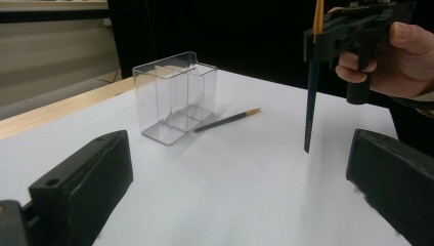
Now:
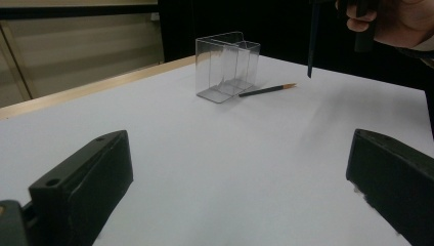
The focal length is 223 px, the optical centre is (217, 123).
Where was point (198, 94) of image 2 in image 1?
[143, 133]
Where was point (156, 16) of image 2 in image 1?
[108, 22]
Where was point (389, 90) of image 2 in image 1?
[357, 109]
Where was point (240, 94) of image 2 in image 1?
[195, 129]
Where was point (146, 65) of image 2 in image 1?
[101, 74]
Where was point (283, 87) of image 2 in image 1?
[246, 114]
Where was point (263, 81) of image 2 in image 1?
[224, 106]
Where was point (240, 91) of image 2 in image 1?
[195, 125]
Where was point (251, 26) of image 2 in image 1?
[212, 33]
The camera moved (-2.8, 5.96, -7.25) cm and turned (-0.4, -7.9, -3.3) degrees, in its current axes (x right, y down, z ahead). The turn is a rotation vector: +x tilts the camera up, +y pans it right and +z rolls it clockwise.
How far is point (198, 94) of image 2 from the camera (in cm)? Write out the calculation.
Match in image 1: (143, 133)
Lens distortion: small
With the camera's turn undone = (143, 133) rotated by (0.4, 7.9, 3.3) degrees = (175, 128)
Parallax in y = 128 − 94 = 34 px
Pixels from centre = 128 − 123 = 5 px
Depth = (focal length × move down − pixels from centre × move ahead) ÷ parallax = (223 × 5.96 − 5 × (-7.25)) ÷ 34 = (1329.08 − (-36.25)) ÷ 34 = 1365.33 ÷ 34 = 40.2 cm
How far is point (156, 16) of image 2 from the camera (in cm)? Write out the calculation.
Match in image 1: (108, 22)
Lens distortion: small
With the camera's turn undone = (108, 22) rotated by (0.4, 7.9, 3.3) degrees = (149, 21)
Parallax in x = 149 − 156 = -7 px, too small to triangulate
Estimated depth ≈ 171.3 cm
